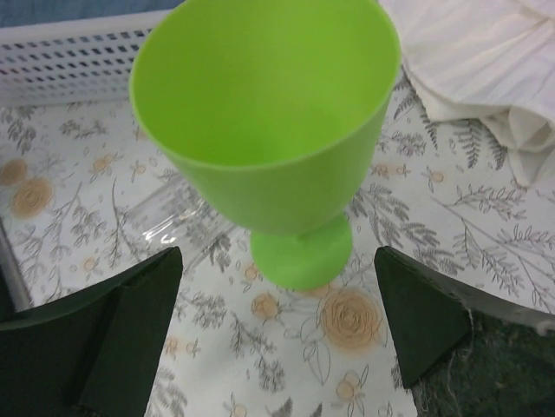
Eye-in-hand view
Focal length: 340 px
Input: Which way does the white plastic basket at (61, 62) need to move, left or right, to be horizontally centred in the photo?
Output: Right
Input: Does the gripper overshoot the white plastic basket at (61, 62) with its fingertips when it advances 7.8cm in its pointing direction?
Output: No
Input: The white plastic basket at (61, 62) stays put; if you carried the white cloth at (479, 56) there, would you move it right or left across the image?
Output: Left
